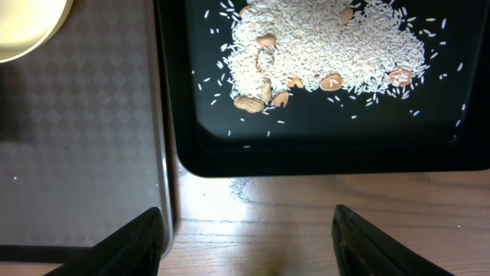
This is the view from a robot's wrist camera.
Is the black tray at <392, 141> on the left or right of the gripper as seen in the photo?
With respect to the fingers, the black tray at <392, 141> is located on the right.

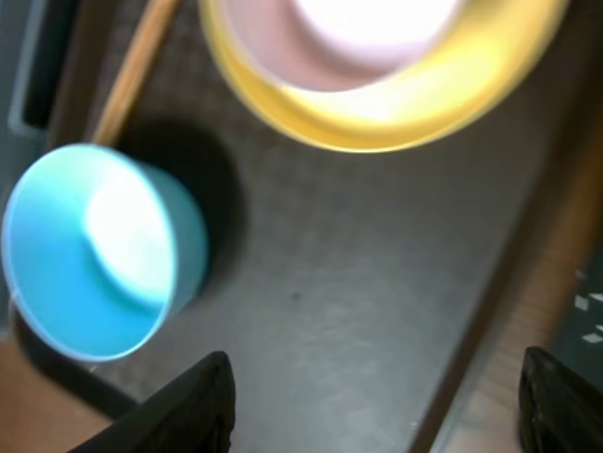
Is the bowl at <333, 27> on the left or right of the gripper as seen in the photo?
With respect to the fingers, the bowl at <333, 27> is located on the left.

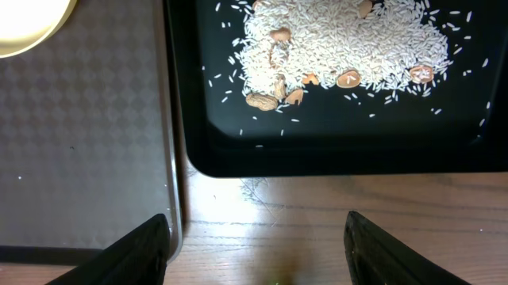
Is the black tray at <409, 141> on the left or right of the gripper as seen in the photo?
With respect to the fingers, the black tray at <409, 141> is located on the right.

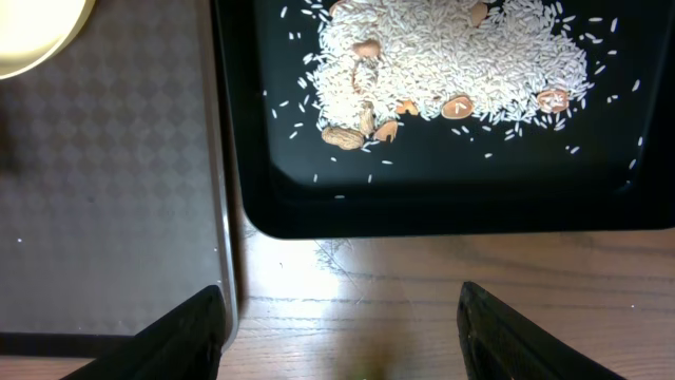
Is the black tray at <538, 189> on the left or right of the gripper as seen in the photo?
With respect to the fingers, the black tray at <538, 189> is located on the right.

